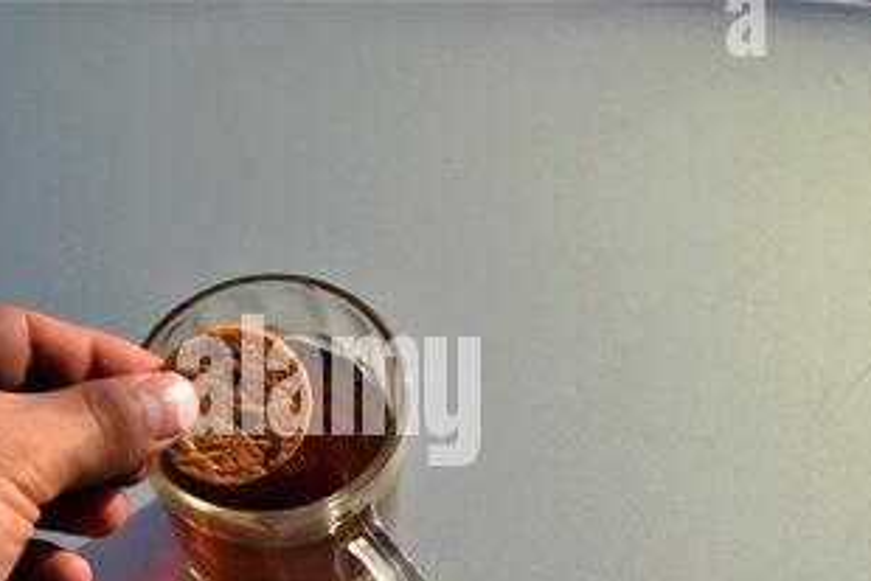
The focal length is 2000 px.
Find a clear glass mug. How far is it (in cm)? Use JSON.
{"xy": [321, 526], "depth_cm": 60.1}
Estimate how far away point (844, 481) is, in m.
0.679
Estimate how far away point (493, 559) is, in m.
0.665
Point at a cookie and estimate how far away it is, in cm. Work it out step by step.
Location: (240, 405)
Edge pixels: (231, 484), (248, 326)
Apparent size = sqrt((248 - 231)^2 + (484 - 326)^2) = 159 px
Real size: about 5.0 cm
Distance = focal length * real size / apparent size = 2000 * 5.0 / 159 = 62.9 cm
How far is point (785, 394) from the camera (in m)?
0.692
